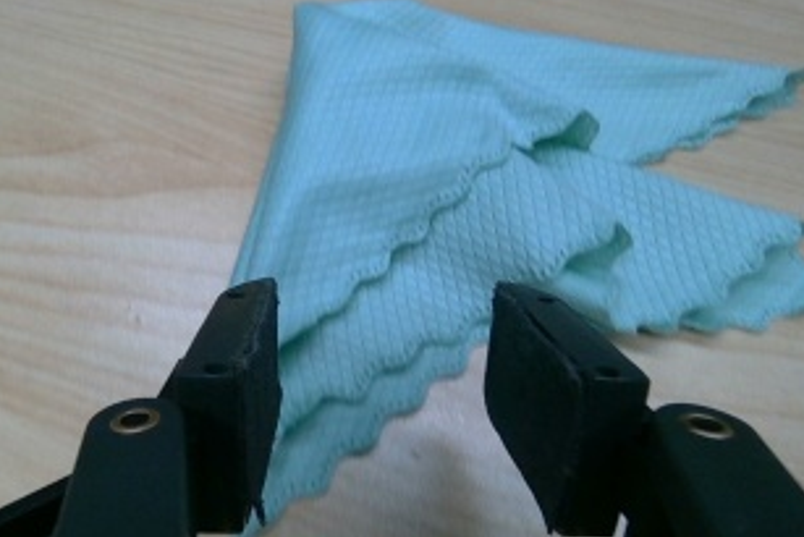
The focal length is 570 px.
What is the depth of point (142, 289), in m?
0.145
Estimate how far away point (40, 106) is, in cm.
18.3
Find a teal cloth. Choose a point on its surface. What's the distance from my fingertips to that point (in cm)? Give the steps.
Where the fingertips would meet: at (382, 342), depth ≈ 11.2 cm
Teal cloth: at (470, 134), depth ≈ 14.3 cm
Forward = object depth − fingertip depth = 14.3 − 11.2 = 3.1 cm
Right of the fingertips ≈ 2.5 cm
Down from the fingertips ≈ -5.0 cm
Total distance = √(forward² + right² + down²) = √(3.1² + 2.5² + (-5.0)²) = 6.4 cm
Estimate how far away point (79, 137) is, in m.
0.175
